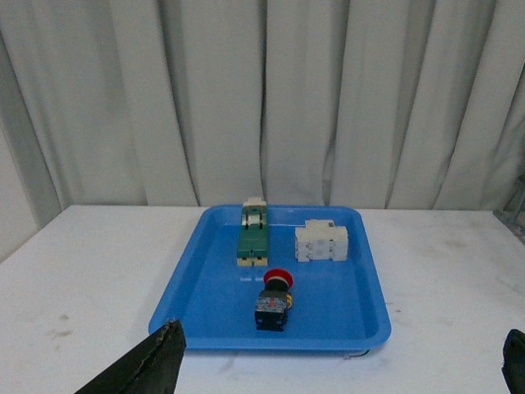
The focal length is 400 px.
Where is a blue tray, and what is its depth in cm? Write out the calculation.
Pixel: (337, 315)
Opposite edges: (172, 276), (377, 280)
Span in pixels = sqrt((377 - 172)^2 + (280 - 276)^2) = 205 px
Actual span ≈ 26.4 cm
Distance from the camera = focal length * actual span / span in pixels = 400 * 26.4 / 205 = 51.5 cm
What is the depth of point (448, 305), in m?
0.52
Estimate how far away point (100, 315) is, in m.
0.50
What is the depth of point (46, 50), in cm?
58.8
